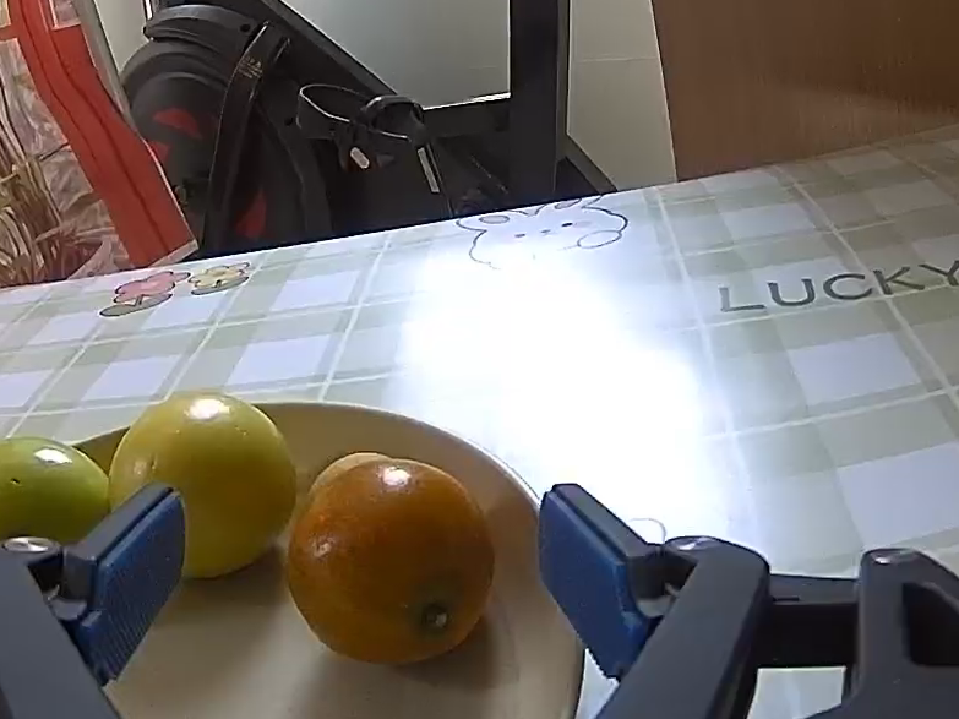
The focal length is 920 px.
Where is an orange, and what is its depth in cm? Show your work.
Location: (390, 560)
Edge pixels: (286, 543), (492, 579)
Size in the image = √((492 - 286)² + (579 - 543)²) = 209 px
Physical size ≈ 4.2 cm
Distance = focal length × physical size / size in the image = 920 × 4.2 / 209 = 18.5 cm
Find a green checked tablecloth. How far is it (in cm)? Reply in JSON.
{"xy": [914, 450], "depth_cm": 20.0}
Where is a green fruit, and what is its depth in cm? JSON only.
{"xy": [28, 495], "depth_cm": 21.6}
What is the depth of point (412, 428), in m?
0.228
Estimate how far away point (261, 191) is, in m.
1.300
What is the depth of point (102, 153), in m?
1.264
